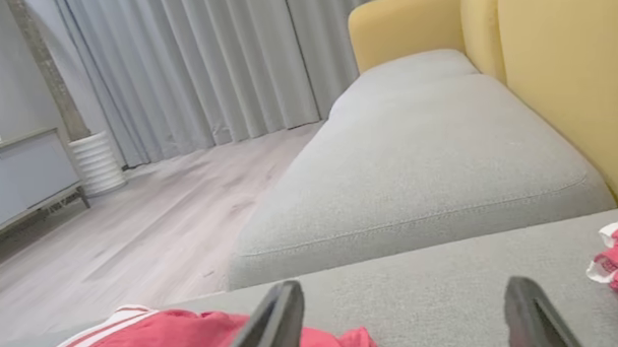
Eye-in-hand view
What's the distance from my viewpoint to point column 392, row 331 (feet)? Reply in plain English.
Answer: Depth: 1.1 feet.
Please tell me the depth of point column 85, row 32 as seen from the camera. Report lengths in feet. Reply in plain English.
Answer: Looks like 13.8 feet.
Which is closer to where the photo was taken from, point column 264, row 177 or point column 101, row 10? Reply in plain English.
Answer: Point column 264, row 177, it seems.
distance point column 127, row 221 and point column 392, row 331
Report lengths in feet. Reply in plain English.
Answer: I'd say 8.2 feet.
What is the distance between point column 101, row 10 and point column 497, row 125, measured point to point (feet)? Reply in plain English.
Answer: Estimated: 12.8 feet.
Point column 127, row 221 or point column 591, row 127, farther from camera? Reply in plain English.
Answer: The farther one is point column 127, row 221.
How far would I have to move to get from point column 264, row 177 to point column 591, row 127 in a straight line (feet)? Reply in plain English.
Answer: Close to 6.9 feet.
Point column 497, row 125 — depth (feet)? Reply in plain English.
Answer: Roughly 2.9 feet.
